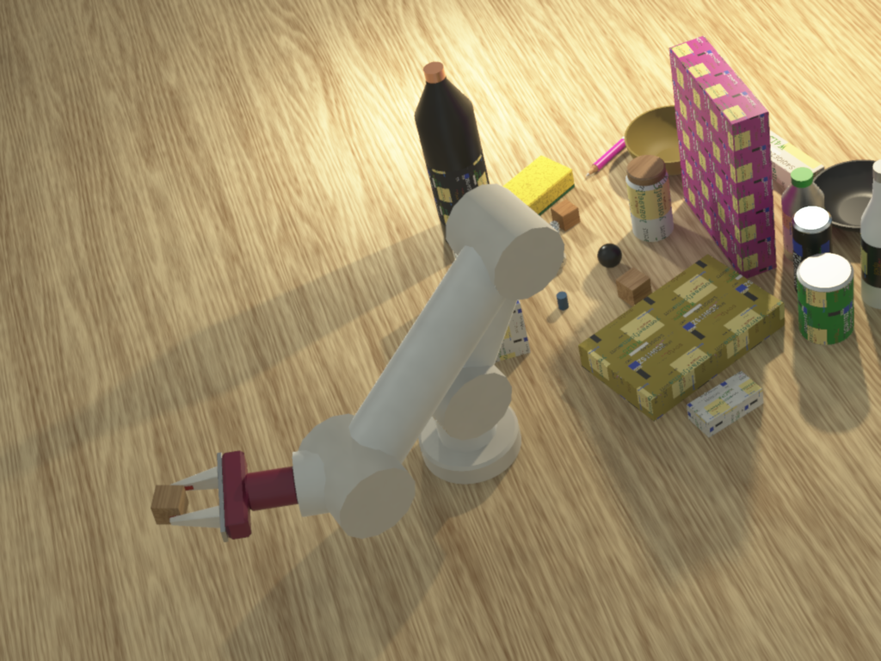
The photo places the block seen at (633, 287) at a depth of 7.3 ft.
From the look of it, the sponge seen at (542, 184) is 8.0 ft from the camera.
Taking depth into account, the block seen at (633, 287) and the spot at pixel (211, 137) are 2.9 ft apart.
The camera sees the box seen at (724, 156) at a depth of 7.0 ft.
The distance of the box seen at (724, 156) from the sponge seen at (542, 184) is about 1.2 ft.
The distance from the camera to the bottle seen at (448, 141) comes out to 7.4 ft.
